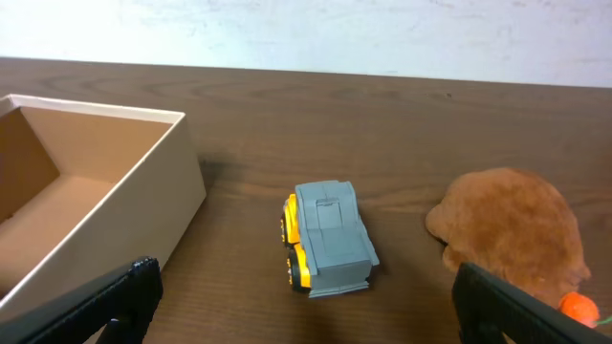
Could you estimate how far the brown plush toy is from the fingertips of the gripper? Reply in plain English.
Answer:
roughly 19.6 centimeters
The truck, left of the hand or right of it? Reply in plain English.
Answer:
From what I can see, right.
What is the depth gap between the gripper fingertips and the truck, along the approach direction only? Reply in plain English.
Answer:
That'd be 9.2 centimeters.
